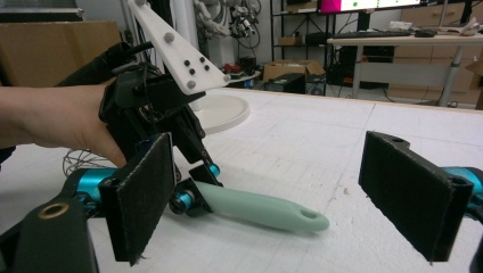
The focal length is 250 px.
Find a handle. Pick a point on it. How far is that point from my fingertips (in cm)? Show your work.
Where the fingertips would meet: at (260, 155), depth ≈ 11.2 cm
Handle: at (269, 211), depth ≈ 20.5 cm
Ahead = object depth - fingertip depth = 20.5 - 11.2 = 9.3 cm
Right of the fingertips ≈ 1.5 cm
Down from the fingertips ≈ 5.3 cm
Straight-line distance = sqrt(ahead^2 + right^2 + down^2) = sqrt(9.3^2 + 1.5^2 + 5.3^2) = 10.8 cm
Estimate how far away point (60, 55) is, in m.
1.662
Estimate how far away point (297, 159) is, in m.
0.308
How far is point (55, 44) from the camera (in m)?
1.629
